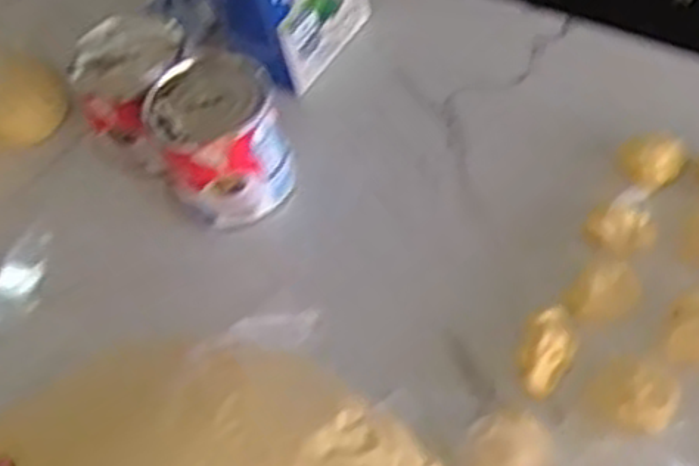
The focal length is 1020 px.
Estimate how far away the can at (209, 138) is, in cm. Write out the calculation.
Opposite edges: (186, 58), (256, 223)
Actual size ≈ 11.0 cm
Size in pixels = √((256 − 186)² + (223 − 58)²) = 179 px
Depth = focal length × actual size / size in pixels = 1020 × 11.0 / 179 = 62.7 cm
